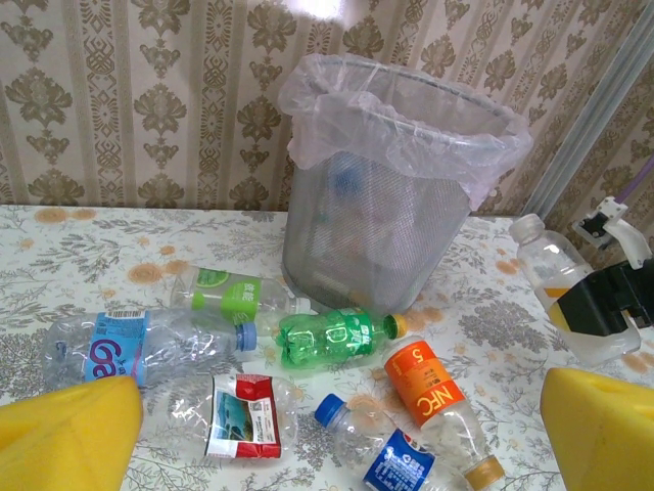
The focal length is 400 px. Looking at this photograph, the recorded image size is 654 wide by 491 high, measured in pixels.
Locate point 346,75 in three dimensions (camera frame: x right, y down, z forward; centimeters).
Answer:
(2.2, -22.7, 52.7)

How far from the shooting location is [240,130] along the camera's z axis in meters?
0.616

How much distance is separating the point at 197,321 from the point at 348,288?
0.600 ft

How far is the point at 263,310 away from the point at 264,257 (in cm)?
15.7

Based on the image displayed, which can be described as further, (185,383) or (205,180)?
(205,180)

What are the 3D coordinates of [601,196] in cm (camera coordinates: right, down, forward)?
(58.6, -10.6, 85.2)

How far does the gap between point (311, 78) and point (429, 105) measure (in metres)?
0.232

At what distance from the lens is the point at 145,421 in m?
0.369

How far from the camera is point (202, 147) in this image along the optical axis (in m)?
0.613

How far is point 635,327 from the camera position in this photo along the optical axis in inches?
16.15

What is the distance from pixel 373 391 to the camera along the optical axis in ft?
1.509

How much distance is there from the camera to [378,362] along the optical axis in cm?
49.5

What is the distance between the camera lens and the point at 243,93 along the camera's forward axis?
583 mm

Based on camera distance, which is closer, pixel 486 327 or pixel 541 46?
pixel 486 327

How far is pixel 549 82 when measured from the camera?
0.769m

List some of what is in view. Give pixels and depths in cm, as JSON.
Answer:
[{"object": "bag", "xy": [409, 134], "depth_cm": 35.4}]

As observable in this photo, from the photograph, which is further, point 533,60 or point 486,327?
point 533,60

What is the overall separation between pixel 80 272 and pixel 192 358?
20.7cm
